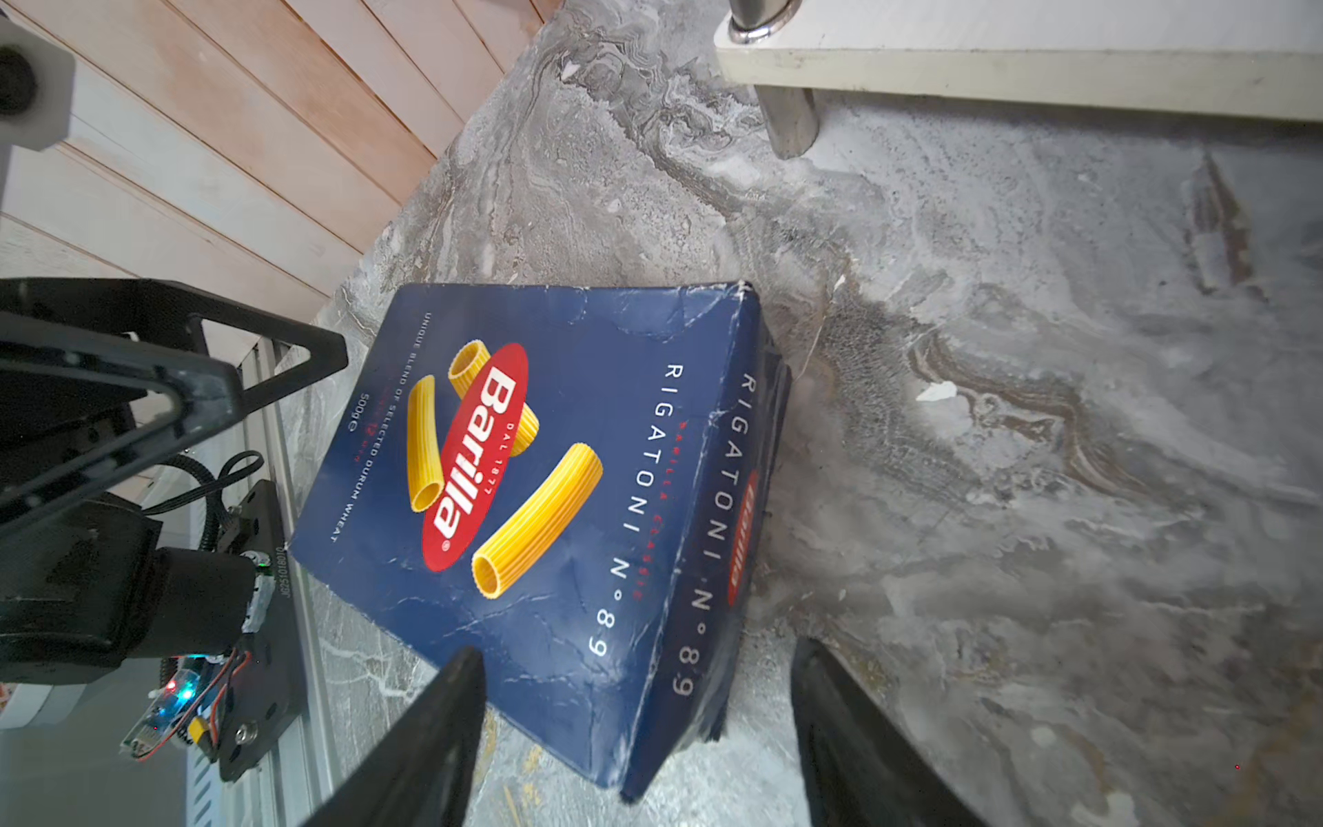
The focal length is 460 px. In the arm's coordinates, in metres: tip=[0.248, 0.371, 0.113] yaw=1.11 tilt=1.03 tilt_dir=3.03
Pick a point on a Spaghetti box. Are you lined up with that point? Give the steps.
Spaghetti box: at (530, 518)
Spot straight below the gripper: (697, 665)
Offset right in the picture ≈ -0.054 m
Offset up in the picture ≈ 0.043 m
Picture right, in the arm's axes = (cos(yaw), sin(yaw)) = (cos(1.11), sin(1.11)) = (0.445, 0.896)
Picture up, in the arm's axes = (-sin(yaw), cos(yaw)) = (-0.896, 0.445)
Move = offset right * picture right + offset up * picture up = -0.054 * (0.445, 0.896) + 0.043 * (-0.896, 0.445) = (-0.063, -0.029) m
New position = tip + move = (0.248, 0.371) + (-0.063, -0.029) = (0.185, 0.342) m
Length of the move = sqrt((-0.063)^2 + (-0.029)^2) = 0.069 m
Lined up (within 0.02 m)? 0.069 >= 0.02, so no
